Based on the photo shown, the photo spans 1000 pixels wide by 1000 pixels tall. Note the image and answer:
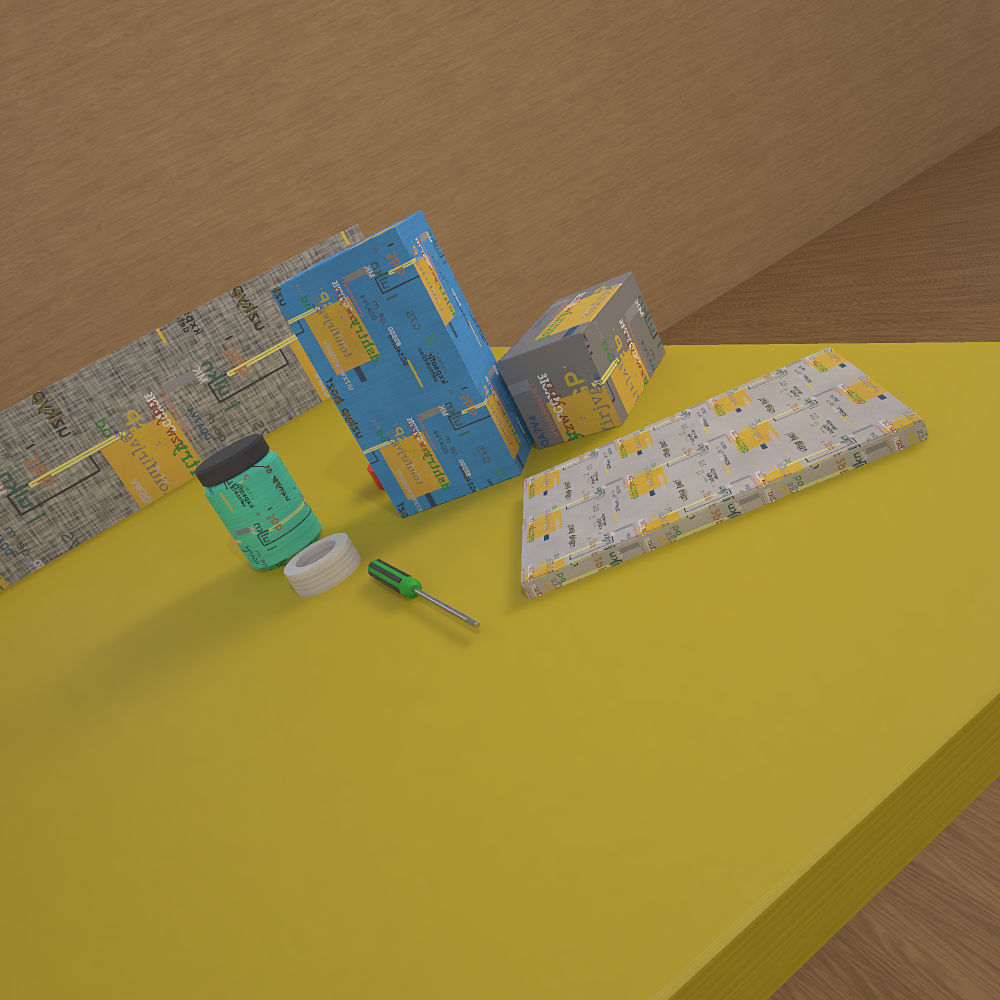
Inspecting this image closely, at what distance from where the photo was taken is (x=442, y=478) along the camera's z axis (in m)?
0.627

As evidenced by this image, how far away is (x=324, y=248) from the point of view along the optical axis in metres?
1.238

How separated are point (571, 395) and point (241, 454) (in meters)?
0.250

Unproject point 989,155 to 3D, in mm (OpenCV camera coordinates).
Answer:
(2084, -1467, 3714)

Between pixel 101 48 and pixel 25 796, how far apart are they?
2.929m

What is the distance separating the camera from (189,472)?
3.970 feet

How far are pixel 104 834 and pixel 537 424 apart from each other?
1.221 feet

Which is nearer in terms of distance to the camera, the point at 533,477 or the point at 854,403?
the point at 854,403

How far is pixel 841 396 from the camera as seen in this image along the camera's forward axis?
462mm

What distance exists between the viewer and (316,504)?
79.6cm

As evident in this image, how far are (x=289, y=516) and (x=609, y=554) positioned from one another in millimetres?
322

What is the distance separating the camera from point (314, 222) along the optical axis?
309.4cm

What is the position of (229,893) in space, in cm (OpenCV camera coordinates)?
(-10.8, 15.7, 34.8)

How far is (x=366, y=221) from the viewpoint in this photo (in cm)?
315.6

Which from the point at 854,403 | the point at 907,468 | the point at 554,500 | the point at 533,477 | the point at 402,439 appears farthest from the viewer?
the point at 402,439

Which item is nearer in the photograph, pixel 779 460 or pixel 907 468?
pixel 907 468

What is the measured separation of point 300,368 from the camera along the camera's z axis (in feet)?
4.103
